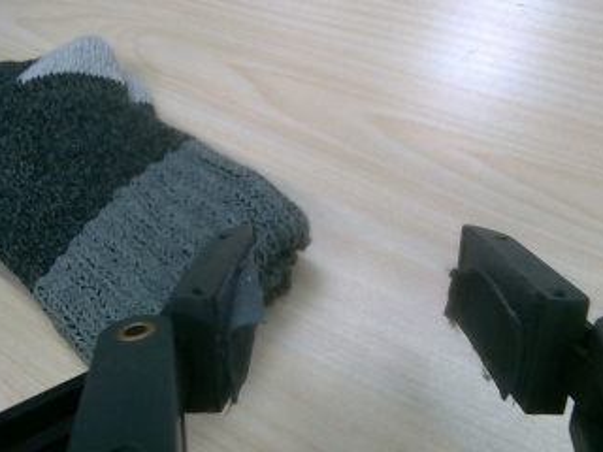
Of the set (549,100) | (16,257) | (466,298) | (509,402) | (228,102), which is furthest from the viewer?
(228,102)

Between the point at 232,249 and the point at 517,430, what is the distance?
109 millimetres

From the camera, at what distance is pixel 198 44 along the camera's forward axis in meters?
0.24

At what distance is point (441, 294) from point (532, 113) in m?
0.10

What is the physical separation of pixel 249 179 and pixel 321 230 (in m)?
0.06

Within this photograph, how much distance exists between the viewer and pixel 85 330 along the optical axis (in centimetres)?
11.7

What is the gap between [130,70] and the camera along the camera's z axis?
232 millimetres

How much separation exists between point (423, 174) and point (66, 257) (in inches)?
5.61

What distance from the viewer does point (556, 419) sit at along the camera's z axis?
0.417 ft

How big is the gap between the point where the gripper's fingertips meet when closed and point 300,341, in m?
0.05

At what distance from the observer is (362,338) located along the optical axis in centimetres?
14.8

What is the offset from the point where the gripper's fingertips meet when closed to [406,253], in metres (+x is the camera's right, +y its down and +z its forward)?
(0.028, 0.005, 0.052)

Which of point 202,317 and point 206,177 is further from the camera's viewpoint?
point 206,177

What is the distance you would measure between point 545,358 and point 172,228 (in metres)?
0.10

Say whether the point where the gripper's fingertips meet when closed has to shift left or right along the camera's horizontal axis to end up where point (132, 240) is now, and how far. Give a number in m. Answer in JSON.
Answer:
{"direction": "left", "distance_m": 0.064}

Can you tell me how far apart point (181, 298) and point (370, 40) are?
0.664ft

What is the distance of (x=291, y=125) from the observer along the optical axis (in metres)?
0.20

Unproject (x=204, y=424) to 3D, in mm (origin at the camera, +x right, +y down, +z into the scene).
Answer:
(-33, 67, 140)

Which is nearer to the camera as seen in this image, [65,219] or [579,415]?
[579,415]

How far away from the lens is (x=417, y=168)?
18.3 centimetres

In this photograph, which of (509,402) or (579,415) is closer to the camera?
(579,415)

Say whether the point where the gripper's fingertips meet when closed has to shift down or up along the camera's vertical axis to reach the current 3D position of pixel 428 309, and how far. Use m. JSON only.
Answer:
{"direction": "down", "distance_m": 0.025}

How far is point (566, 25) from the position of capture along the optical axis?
203 mm

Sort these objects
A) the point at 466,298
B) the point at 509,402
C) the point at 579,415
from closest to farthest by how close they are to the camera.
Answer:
1. the point at 579,415
2. the point at 466,298
3. the point at 509,402

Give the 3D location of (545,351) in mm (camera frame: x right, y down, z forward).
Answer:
(40, 20, 64)

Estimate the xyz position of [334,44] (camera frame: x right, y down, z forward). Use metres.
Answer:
(0.019, -0.101, 0.227)

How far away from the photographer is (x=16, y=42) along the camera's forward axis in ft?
0.84
